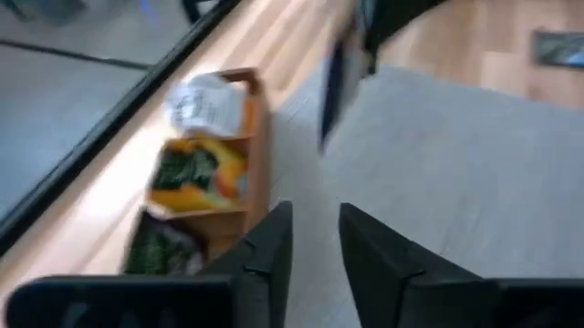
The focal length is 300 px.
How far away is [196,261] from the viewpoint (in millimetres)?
215

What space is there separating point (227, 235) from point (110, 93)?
2.35m

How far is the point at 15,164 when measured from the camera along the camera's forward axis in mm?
1805

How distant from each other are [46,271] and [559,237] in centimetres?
45.4

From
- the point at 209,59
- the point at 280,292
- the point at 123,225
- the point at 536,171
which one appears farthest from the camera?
the point at 209,59

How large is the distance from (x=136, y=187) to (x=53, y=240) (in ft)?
0.31

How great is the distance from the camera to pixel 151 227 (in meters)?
0.20

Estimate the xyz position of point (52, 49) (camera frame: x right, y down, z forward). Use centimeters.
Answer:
(-221.6, -107.4, 267.9)

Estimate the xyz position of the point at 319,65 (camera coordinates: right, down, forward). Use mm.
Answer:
(35, -141, 408)

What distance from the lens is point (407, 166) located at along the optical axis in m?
0.29

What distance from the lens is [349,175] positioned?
0.29m

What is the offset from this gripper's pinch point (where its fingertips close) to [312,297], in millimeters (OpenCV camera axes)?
(4, 84, 123)

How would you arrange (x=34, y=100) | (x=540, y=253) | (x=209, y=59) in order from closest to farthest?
(x=540, y=253)
(x=209, y=59)
(x=34, y=100)

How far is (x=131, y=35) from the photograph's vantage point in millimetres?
2664

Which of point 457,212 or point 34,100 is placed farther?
point 34,100

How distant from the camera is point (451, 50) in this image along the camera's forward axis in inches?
15.21

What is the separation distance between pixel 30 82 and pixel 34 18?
127.4 centimetres

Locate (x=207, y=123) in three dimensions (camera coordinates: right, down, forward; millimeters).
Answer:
(-81, -41, 277)

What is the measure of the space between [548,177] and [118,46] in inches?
122.11

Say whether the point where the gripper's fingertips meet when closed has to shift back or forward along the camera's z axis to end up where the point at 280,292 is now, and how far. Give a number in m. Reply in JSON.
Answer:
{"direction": "back", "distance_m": 0.036}

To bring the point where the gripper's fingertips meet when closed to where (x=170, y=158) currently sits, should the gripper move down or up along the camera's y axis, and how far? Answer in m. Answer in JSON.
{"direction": "up", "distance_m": 0.026}

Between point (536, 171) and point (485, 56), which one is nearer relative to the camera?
point (536, 171)

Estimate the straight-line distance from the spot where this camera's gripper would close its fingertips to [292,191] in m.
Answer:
0.18

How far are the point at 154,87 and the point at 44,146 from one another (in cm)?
200.9

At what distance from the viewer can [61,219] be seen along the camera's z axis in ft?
1.04

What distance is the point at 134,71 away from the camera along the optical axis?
7.494 ft
